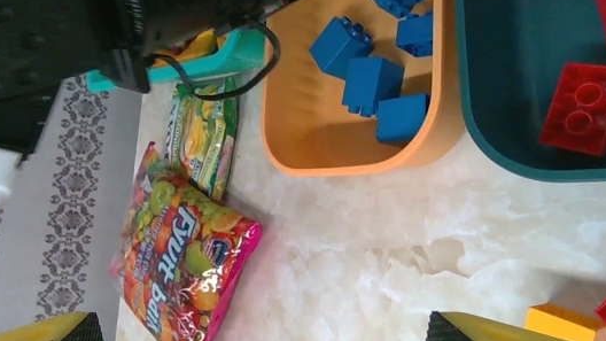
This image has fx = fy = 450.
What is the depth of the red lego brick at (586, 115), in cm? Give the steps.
Physical span ≈ 4.7 cm
Edges: (574, 151), (603, 66)
Span in the image = √((603 - 574)² + (151 - 66)²) = 90 px
Depth = focal length · physical span / span in the image = 450 · 4.7 / 90 = 23.5 cm
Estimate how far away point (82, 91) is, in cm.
72.7
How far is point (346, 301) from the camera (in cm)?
37.9
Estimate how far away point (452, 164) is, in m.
0.325
